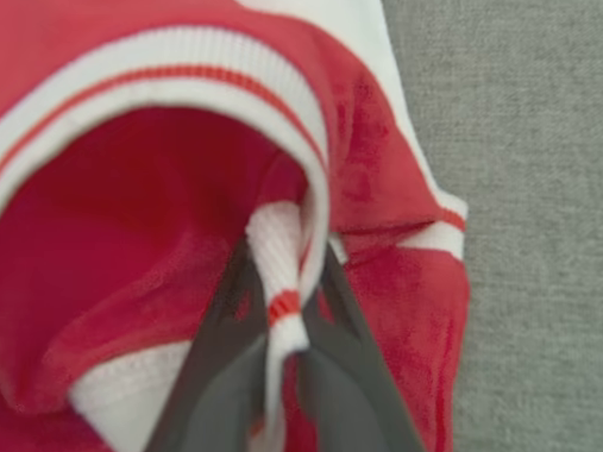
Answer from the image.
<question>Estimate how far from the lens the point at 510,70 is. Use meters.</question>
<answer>Around 0.14 meters.</answer>
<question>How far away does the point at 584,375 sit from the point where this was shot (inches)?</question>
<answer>Around 4 inches.</answer>
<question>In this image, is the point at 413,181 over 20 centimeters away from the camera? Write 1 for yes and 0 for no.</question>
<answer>0</answer>
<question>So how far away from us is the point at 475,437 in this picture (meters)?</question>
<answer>Around 0.10 meters.</answer>
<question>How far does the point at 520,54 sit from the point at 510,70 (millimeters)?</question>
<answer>Around 6 millimeters.</answer>
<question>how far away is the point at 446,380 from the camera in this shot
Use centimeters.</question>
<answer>Around 10 centimeters.</answer>
